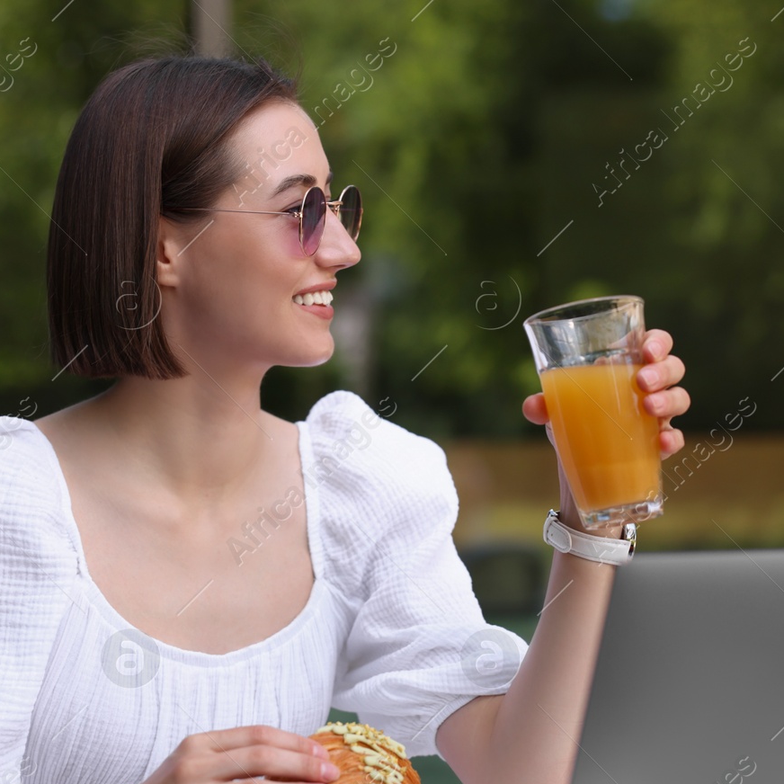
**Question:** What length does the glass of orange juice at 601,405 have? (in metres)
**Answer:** 0.14m.

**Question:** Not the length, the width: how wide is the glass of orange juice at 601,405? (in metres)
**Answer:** 0.06m.

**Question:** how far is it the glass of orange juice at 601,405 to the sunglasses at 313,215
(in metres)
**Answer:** 0.34m.

